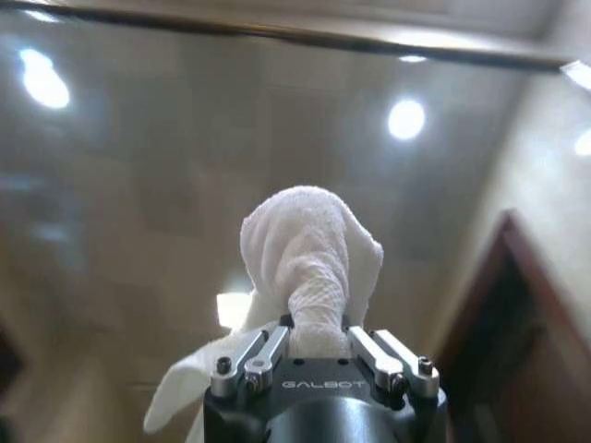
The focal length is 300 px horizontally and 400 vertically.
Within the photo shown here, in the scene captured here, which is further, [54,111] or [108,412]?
[108,412]

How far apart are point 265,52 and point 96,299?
4.686ft

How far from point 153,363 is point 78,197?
0.984 metres

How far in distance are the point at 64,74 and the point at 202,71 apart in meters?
0.513

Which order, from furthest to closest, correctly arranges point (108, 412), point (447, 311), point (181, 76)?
1. point (108, 412)
2. point (447, 311)
3. point (181, 76)

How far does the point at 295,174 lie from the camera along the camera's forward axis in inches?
49.04

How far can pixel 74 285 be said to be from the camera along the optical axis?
1.613 m

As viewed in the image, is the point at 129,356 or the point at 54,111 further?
the point at 129,356

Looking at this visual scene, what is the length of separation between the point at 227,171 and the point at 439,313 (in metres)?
1.167

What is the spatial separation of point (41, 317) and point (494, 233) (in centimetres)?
229.9

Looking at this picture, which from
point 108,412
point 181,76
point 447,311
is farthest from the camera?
point 108,412

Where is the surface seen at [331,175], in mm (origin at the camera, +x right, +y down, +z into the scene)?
(143, -146, 1244)

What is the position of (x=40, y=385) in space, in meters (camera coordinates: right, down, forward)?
(-1.401, 0.670, 1.606)

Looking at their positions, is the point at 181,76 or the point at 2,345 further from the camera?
the point at 2,345

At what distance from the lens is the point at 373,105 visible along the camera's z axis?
1.104 meters

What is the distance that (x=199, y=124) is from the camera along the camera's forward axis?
1152 millimetres

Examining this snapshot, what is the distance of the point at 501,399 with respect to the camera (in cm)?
110.2

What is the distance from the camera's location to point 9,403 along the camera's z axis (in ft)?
4.977

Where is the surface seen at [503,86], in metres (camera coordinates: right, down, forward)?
(0.737, -0.364, 1.059)

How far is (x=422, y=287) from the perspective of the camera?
5.022 ft

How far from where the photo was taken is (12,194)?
134.1 cm

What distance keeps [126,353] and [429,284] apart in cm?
185.4

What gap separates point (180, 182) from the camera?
1279 mm
